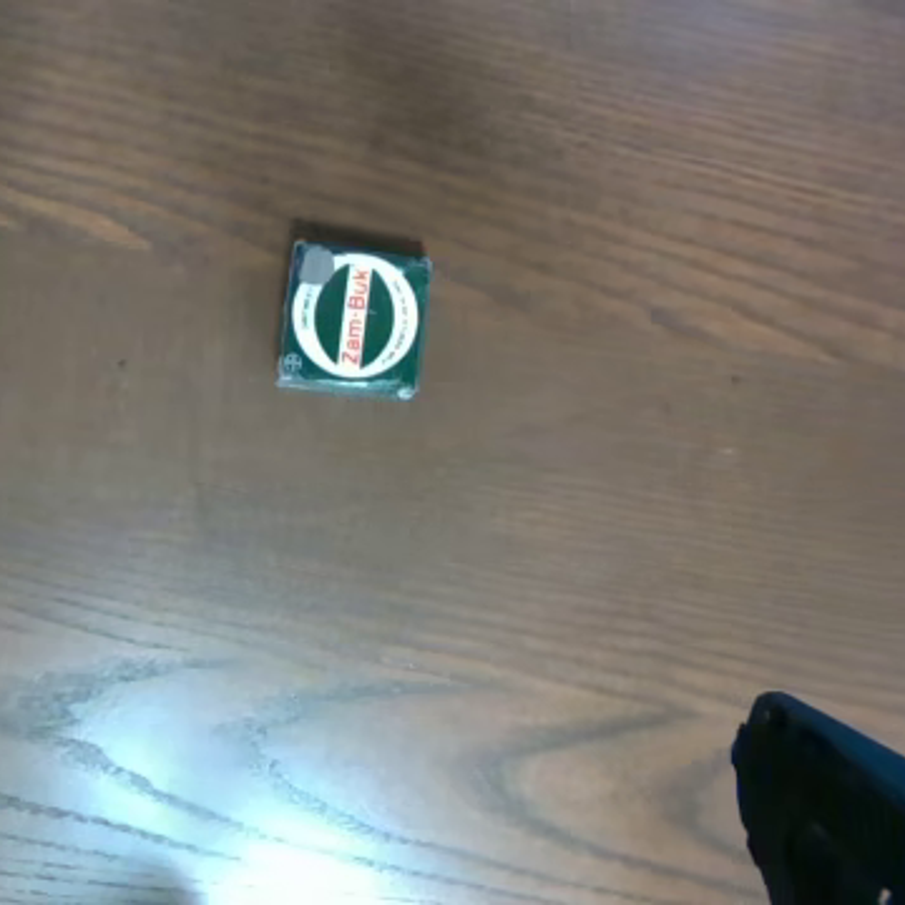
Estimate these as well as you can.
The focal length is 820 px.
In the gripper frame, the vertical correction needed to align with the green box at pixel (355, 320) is 1.3 in down.
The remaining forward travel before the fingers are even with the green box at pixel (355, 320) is 11.1 in.
